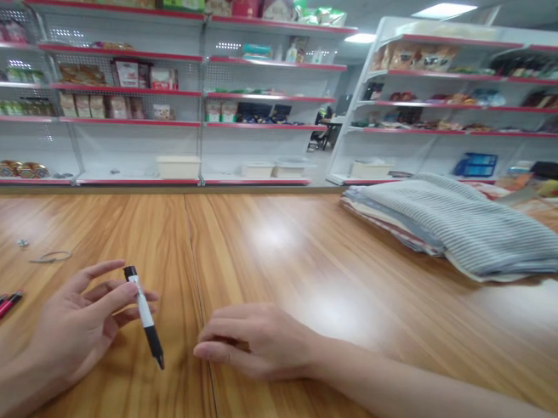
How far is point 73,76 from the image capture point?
2032 millimetres

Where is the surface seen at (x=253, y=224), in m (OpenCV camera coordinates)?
(-0.059, 0.045, 0.589)

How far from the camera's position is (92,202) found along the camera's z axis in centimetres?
57.0

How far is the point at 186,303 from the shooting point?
302 millimetres

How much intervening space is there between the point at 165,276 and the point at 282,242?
0.800 feet

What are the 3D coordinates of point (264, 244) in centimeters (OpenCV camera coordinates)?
(-2.9, 9.0, 50.0)

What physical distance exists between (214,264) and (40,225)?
0.374 meters

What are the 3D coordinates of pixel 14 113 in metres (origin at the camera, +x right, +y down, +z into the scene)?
(-2.222, -1.103, 1.923)

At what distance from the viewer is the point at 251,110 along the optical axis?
8.753ft

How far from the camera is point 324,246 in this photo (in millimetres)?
530

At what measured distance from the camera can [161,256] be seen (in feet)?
1.296

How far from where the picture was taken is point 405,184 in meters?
0.681

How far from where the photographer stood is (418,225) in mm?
559

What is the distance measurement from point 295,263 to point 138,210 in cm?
38.5

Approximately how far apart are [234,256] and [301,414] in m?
0.281

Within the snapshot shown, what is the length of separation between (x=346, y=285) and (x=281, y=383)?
0.690 ft

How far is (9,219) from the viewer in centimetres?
42.6

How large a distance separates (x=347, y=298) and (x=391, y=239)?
10.71 inches
